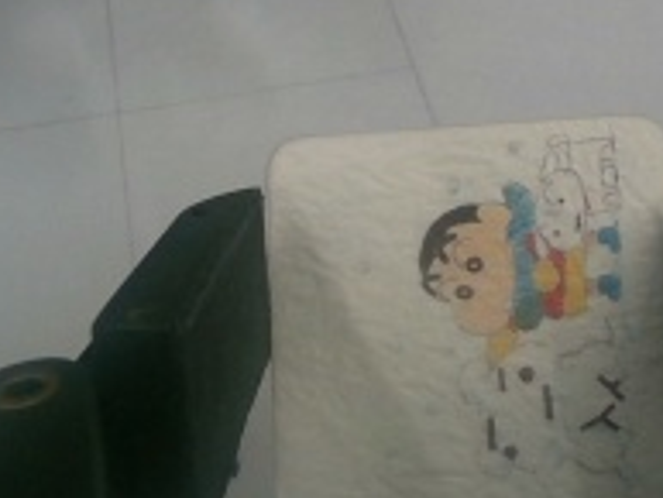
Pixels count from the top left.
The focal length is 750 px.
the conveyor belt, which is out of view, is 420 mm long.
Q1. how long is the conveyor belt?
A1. 420 mm

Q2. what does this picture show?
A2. a white, rounded-corner mat or board with cartoon drawings on it sits next to a dark gripper, with a pale tiled surface behind.

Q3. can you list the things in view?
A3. a white board or mat with cartoon characters, a dark gripper part and a light tiled surface.

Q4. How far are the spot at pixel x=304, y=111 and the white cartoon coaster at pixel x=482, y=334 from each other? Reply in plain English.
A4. approx 15.3cm

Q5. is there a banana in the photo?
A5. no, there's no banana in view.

